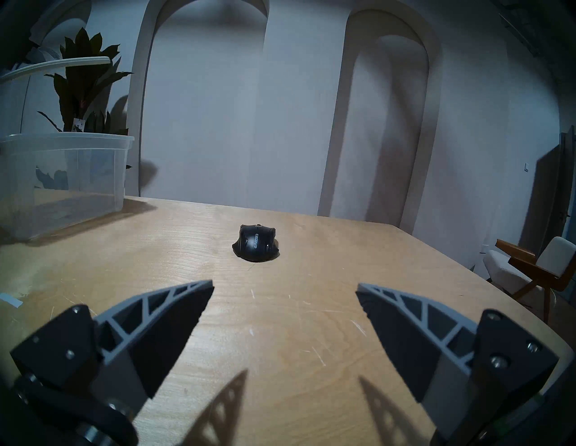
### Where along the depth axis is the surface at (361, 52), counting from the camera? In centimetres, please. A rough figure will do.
Estimated at 146 cm.

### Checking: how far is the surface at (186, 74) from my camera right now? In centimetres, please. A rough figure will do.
136 cm or so.

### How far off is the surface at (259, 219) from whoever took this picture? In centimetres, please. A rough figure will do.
Approximately 54 cm.

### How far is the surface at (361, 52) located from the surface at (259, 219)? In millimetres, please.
roughly 1675 mm

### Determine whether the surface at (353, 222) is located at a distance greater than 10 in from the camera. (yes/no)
Yes

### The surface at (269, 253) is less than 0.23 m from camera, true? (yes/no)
No

